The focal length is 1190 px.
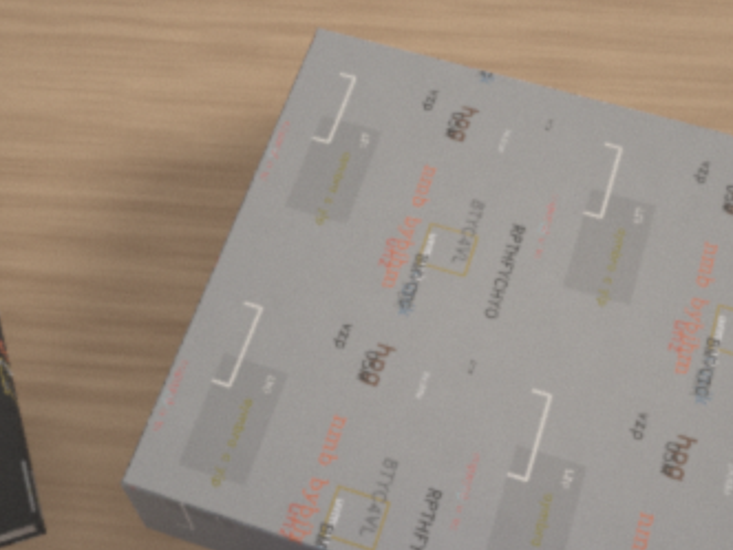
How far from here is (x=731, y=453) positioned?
378mm

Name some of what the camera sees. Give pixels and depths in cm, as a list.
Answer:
- box (676,418): 38.3 cm

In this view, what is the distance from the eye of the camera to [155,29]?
52.1cm

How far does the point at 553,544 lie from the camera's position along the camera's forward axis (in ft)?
1.195

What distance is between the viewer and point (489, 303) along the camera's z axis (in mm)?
402

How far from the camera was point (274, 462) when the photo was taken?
37.5 cm

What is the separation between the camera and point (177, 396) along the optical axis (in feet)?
1.264
